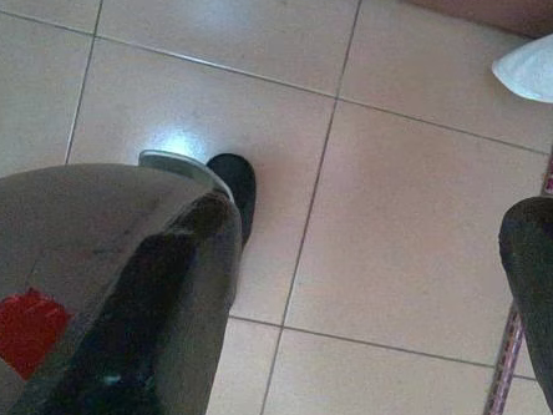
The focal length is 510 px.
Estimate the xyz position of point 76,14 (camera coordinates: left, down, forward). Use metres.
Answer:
(0.231, -0.225, 0.592)

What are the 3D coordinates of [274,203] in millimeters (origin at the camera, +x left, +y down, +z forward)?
(1, -5, 638)

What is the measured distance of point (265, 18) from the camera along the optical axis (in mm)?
598

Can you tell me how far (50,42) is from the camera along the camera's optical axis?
602 mm

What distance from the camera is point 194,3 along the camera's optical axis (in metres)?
0.59

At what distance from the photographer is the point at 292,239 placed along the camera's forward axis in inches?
25.55

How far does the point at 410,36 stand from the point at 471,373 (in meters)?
0.46

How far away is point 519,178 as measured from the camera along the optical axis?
2.114ft

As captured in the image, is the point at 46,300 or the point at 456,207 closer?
the point at 46,300

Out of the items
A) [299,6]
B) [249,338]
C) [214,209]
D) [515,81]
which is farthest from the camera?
[249,338]

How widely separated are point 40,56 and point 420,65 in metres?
0.46

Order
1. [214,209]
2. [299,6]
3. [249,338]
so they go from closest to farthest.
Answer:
[214,209], [299,6], [249,338]

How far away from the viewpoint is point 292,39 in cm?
60.2

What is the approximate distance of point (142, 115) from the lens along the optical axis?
62.1 cm

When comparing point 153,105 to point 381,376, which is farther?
point 381,376

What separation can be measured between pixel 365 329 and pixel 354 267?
0.09m

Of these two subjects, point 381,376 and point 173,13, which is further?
point 381,376

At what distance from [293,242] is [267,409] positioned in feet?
0.76

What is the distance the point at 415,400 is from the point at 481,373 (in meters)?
0.10

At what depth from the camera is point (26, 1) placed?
589mm

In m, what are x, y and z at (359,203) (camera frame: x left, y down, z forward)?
(-0.109, -0.005, 0.650)

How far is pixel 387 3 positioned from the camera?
59.7 centimetres

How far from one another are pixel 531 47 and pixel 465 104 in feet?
0.52
